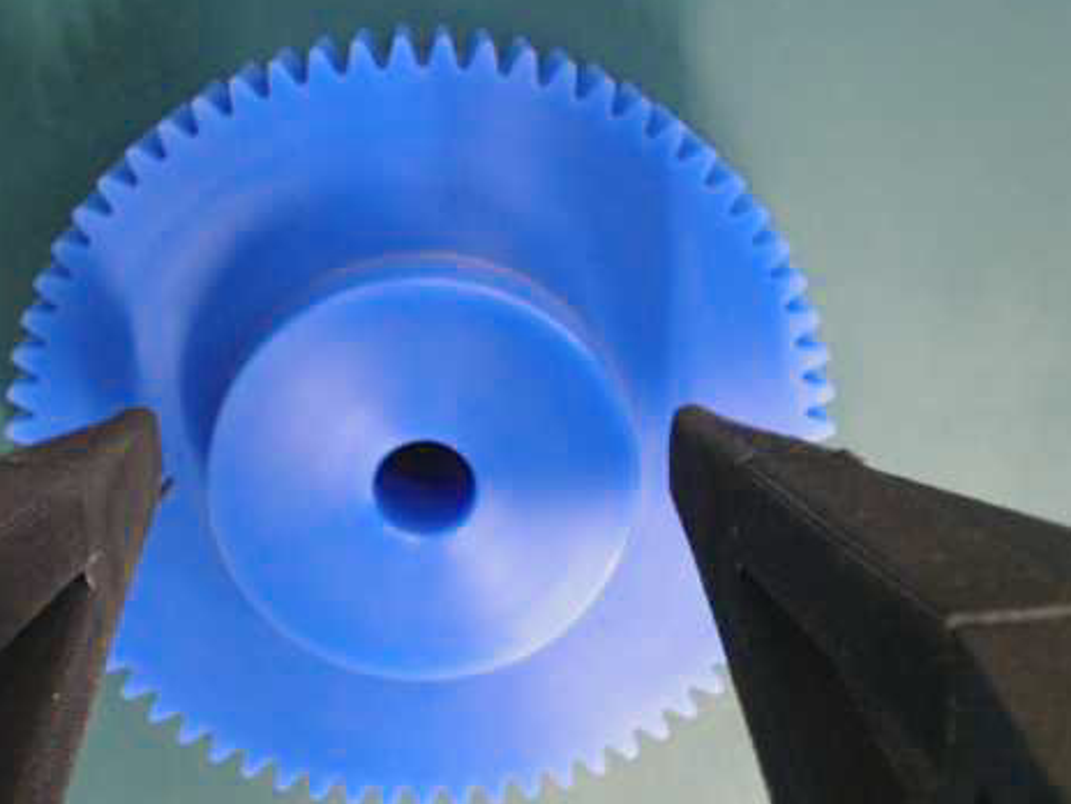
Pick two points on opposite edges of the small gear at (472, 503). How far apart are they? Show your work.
Actual span ~ 10.2 cm
Opposite edges: (273, 60), (592, 770)
Apparent span = sqrt((592 - 273)**2 + (770 - 60)**2) = 778 px
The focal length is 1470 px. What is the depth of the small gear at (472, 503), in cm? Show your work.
Distance = focal length * actual span / apparent span = 1470 * 10.2 / 778 = 19.3 cm
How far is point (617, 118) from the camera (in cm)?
17.0
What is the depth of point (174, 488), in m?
0.182
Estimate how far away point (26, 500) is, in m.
0.130
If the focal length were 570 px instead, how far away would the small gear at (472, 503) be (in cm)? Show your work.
Distance = focal length * actual span / apparent span = 570 * 10.2 / 778 = 7.5 cm
